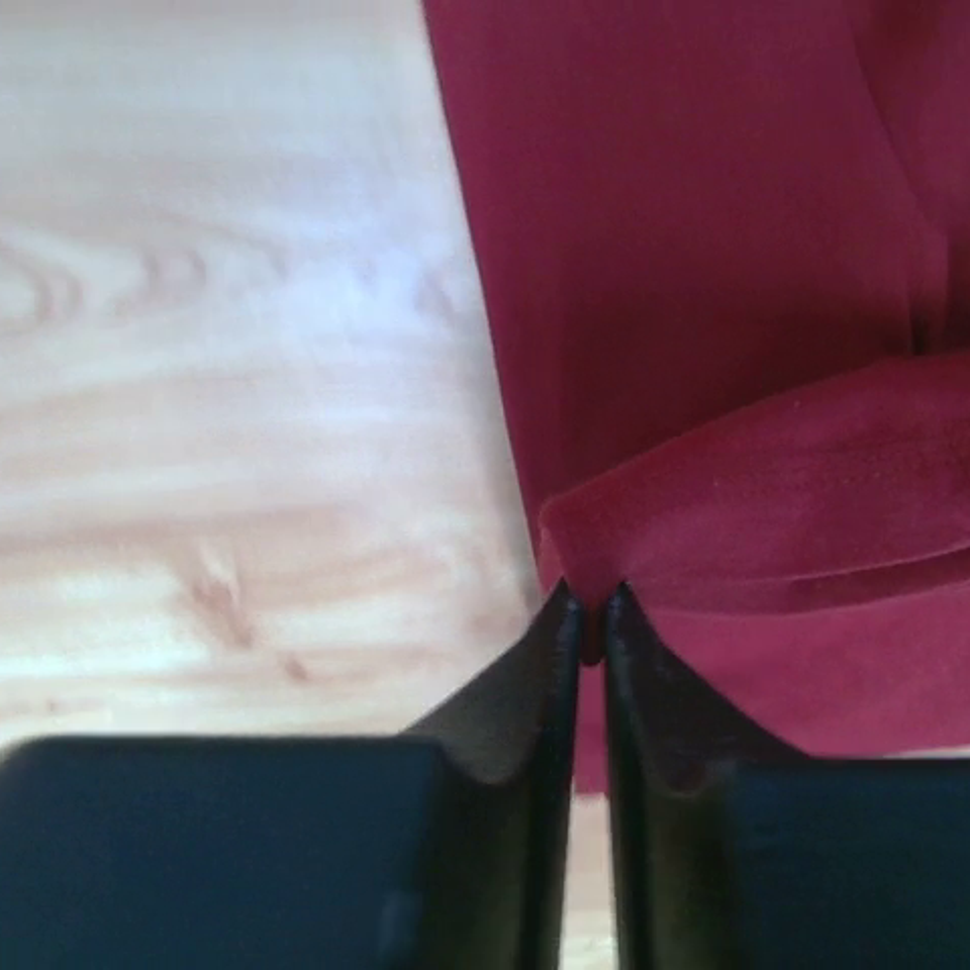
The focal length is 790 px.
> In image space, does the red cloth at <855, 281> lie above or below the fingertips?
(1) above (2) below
1
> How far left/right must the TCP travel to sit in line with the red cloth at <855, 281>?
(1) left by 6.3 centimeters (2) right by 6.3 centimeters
2
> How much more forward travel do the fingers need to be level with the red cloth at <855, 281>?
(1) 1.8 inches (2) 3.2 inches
2
